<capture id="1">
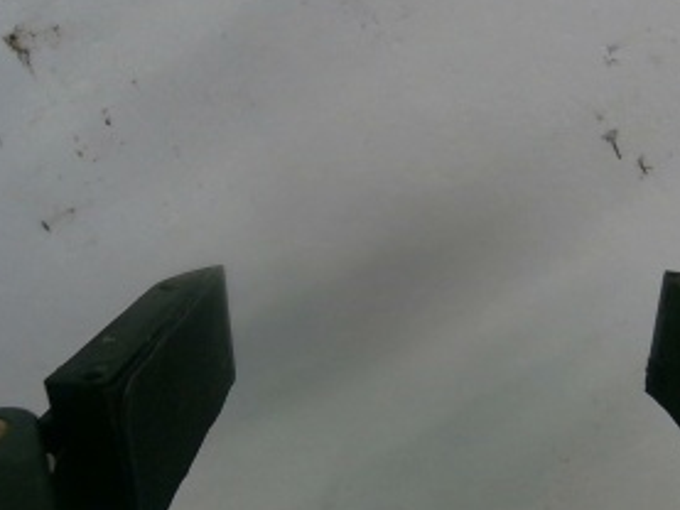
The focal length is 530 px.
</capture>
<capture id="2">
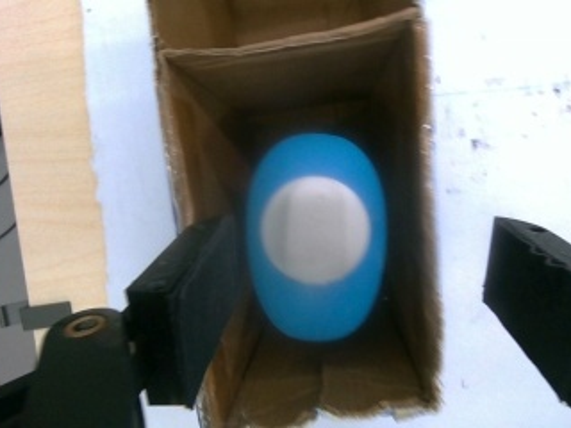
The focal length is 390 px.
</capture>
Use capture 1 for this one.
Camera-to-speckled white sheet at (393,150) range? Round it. I'd say 0.13 meters.
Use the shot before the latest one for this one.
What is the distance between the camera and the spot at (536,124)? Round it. Roughly 0.13 meters.
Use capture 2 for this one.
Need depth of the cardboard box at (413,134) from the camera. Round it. Close to 0.15 meters.
